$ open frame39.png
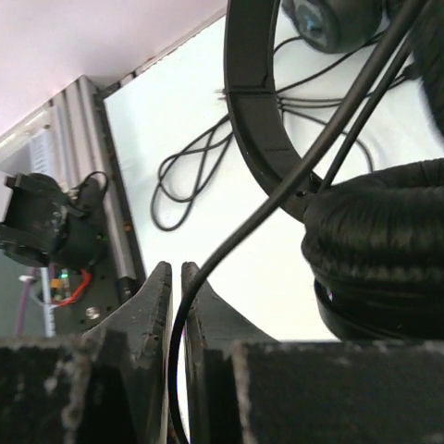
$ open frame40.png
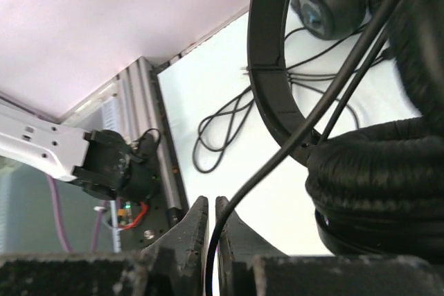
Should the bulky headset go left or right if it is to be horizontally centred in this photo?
left

